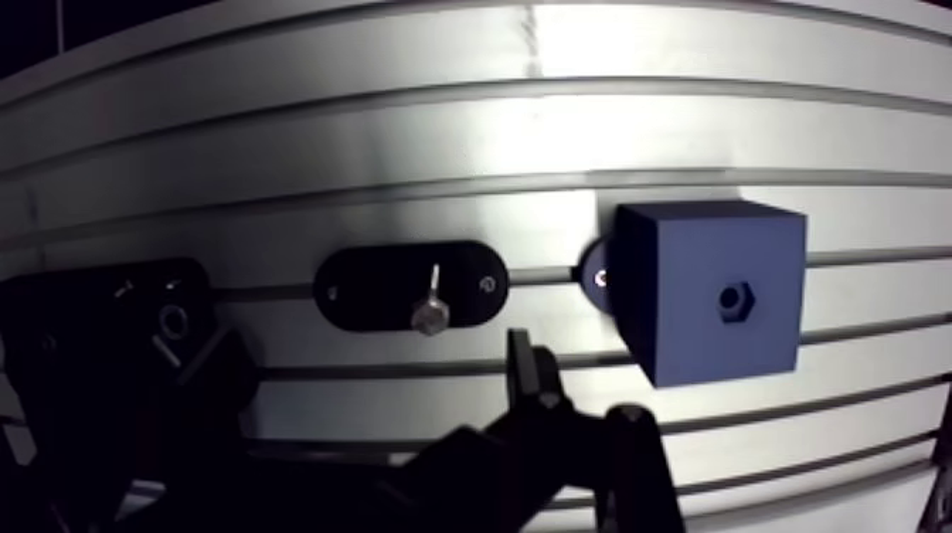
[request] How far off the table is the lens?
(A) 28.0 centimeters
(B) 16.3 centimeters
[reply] A
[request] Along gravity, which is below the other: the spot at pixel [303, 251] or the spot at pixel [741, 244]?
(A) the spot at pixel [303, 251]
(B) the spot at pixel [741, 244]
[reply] A
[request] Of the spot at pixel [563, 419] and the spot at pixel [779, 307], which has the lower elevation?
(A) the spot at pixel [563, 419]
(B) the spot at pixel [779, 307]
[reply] B
